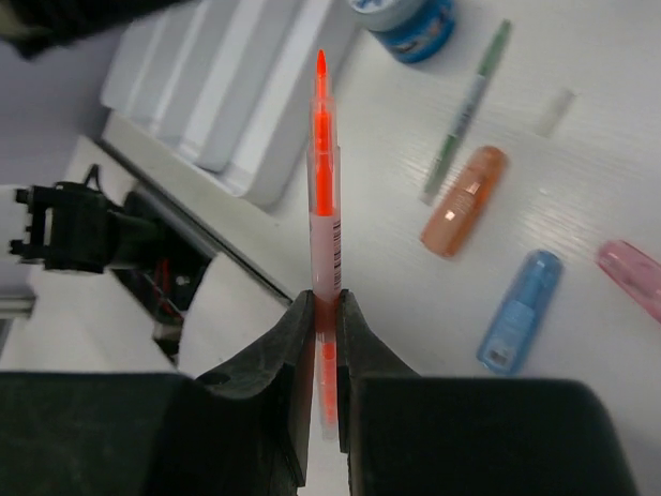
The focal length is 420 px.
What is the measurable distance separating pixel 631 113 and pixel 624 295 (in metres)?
0.112

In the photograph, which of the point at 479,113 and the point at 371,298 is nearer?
the point at 479,113

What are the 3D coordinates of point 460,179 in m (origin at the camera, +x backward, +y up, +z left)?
(-0.299, 0.049, -0.093)

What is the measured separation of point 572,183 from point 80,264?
0.427 m

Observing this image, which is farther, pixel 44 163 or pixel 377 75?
pixel 44 163

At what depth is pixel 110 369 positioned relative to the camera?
55.0cm

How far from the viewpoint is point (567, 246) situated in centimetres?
26.1

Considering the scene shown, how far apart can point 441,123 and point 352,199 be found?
95 mm

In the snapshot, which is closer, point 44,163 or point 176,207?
point 176,207

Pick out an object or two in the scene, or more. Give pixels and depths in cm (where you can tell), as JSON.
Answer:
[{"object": "short blue marker", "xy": [519, 312], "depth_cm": 26.4}, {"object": "flat white plastic tray", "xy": [222, 95]}, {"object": "thin orange pen", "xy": [325, 176], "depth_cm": 12.3}]

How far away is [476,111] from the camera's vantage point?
0.308 meters

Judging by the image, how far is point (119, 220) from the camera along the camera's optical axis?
0.456 m

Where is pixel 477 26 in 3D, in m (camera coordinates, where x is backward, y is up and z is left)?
(-0.315, 0.170, -0.112)

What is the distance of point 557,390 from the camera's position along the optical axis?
1.26 inches

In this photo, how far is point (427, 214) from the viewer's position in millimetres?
320

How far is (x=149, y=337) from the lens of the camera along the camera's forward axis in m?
0.511

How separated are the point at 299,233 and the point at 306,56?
15.4cm

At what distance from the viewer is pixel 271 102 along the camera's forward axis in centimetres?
43.2
